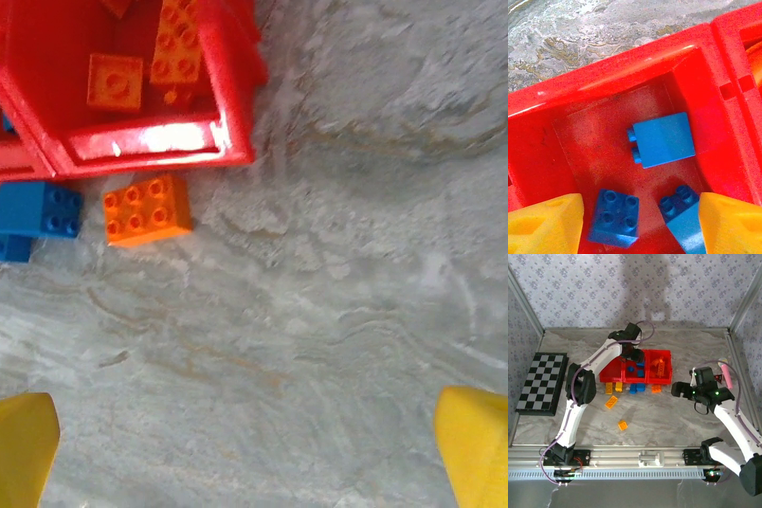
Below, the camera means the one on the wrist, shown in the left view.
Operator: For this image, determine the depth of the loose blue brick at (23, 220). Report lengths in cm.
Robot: 24.8 cm
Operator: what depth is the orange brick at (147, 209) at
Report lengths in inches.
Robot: 9.2 in
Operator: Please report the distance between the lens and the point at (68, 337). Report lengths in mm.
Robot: 269 mm
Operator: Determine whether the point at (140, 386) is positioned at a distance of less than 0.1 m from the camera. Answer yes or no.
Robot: no
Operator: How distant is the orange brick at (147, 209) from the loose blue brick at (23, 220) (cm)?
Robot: 8.2 cm
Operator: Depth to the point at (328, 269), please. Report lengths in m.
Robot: 0.218 m
